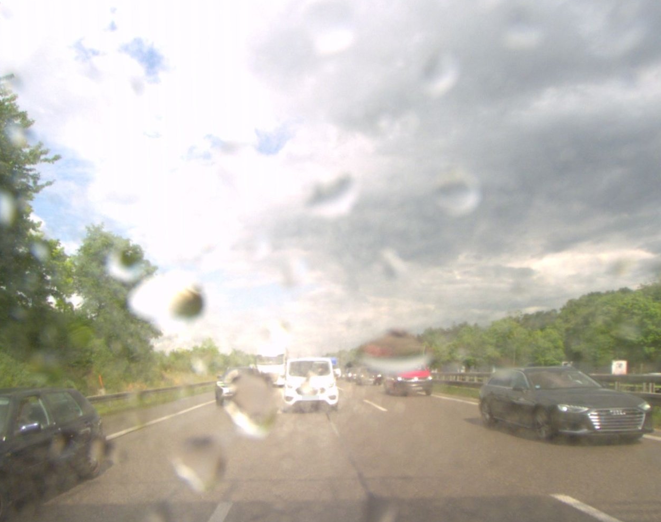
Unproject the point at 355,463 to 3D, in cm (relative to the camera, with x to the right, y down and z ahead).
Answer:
(43, 345, 782)

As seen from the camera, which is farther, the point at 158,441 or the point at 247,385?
the point at 247,385

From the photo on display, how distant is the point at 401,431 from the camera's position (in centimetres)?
1181

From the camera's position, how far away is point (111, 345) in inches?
1246

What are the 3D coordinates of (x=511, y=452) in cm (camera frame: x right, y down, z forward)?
(331, 351, 858)

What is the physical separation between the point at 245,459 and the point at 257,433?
352 centimetres

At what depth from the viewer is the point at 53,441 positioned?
18.3ft

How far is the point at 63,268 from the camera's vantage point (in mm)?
30143

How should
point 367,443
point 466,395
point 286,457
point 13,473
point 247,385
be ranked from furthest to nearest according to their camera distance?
point 466,395 → point 247,385 → point 367,443 → point 286,457 → point 13,473

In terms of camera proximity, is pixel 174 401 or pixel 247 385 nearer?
pixel 247 385

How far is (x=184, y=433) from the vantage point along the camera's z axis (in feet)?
40.1

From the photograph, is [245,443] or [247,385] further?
[247,385]

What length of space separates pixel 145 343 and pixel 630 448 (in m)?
33.8

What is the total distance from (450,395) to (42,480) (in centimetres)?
2202

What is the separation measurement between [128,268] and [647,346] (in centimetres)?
5329

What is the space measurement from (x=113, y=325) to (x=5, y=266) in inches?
389

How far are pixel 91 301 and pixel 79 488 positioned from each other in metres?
30.9

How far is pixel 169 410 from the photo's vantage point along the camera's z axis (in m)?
19.8

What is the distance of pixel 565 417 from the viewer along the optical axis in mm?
8840

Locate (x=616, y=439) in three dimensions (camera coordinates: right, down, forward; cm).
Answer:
(544, 341, 908)

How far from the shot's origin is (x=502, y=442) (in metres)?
9.85

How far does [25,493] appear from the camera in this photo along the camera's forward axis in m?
4.67

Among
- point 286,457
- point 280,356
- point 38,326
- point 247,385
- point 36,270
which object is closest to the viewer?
point 286,457
